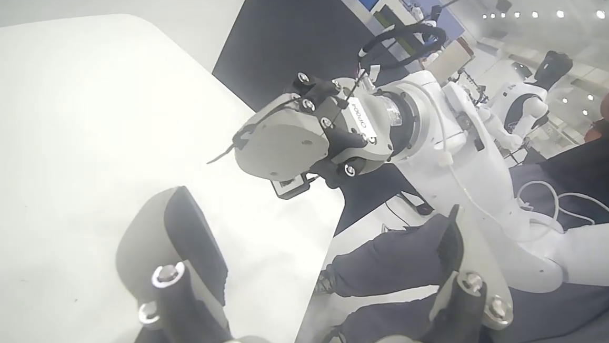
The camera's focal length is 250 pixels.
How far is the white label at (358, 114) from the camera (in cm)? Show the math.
Physical span ≈ 3.5 cm
Edge pixels: (350, 98), (371, 138)
Span in the image = sqrt((371 - 350)^2 + (138 - 98)^2) = 45 px
Depth = focal length * physical span / span in the image = 250 * 3.5 / 45 = 19.4 cm
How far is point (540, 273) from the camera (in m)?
0.340
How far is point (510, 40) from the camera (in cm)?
534.6
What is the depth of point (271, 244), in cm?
39.9
